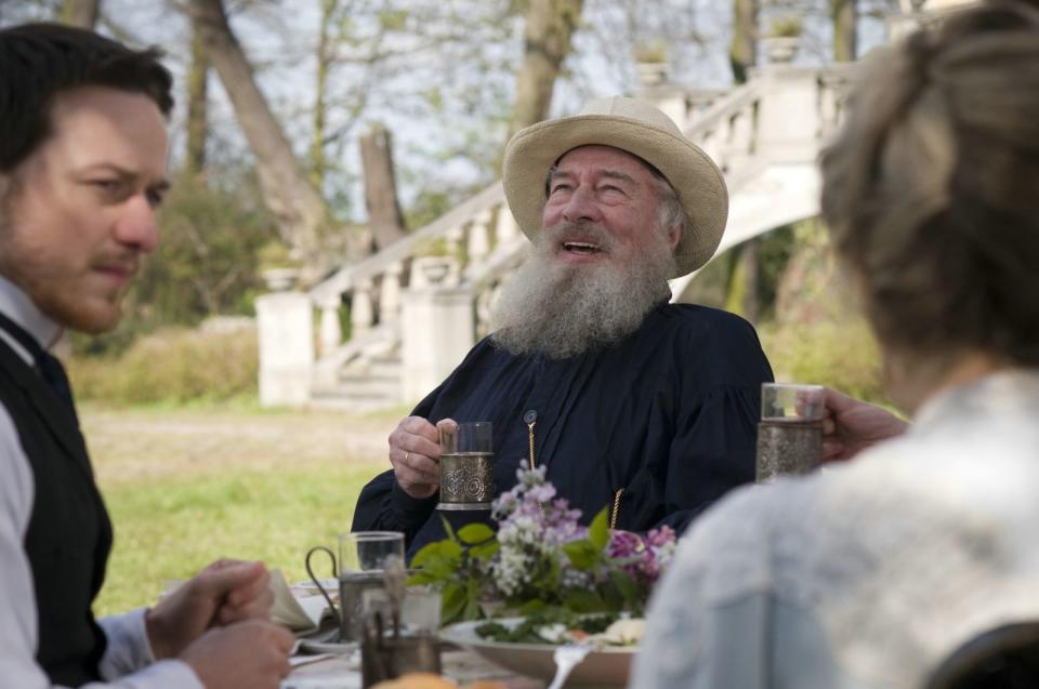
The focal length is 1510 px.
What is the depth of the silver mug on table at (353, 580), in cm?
265.4
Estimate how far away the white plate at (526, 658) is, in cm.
229.9
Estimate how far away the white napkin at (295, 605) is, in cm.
278.1
